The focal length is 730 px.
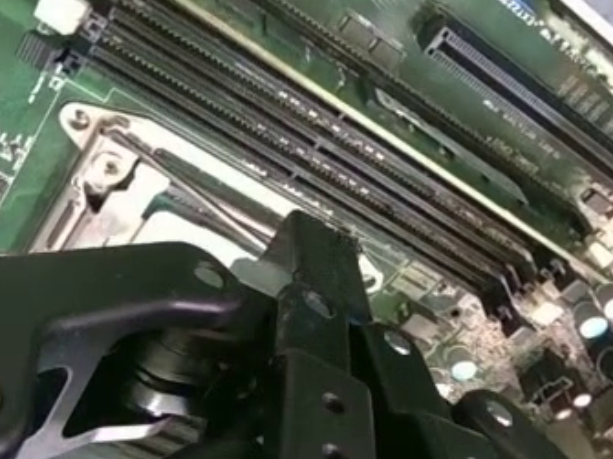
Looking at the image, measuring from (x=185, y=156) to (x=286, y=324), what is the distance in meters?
0.090

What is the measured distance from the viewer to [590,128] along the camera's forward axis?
19.2 centimetres

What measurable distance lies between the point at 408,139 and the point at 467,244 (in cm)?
4.0

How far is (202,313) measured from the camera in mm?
107

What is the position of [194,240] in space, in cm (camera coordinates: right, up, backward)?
(-3.1, -0.3, -20.0)

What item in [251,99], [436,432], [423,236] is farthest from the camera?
[423,236]

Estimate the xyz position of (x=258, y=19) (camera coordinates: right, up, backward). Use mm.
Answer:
(-11, 49, -174)

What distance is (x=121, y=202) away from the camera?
0.192 meters

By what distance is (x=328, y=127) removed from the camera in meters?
0.190

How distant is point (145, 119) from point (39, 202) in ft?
0.134

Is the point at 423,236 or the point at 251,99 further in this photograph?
the point at 423,236

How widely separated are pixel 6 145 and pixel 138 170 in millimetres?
37

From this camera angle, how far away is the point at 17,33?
0.173 m

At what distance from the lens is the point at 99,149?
0.608 feet

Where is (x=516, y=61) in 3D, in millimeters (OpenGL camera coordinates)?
(51, 41, -186)

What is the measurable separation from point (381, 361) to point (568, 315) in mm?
136

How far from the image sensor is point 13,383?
7.4cm

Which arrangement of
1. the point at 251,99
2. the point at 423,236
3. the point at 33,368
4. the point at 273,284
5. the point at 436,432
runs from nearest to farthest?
the point at 33,368, the point at 436,432, the point at 273,284, the point at 251,99, the point at 423,236

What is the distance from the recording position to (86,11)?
157mm

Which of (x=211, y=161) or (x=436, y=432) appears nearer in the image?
(x=436, y=432)

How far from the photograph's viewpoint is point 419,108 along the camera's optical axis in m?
0.191

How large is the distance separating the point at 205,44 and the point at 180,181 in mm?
37

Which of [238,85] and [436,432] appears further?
[238,85]
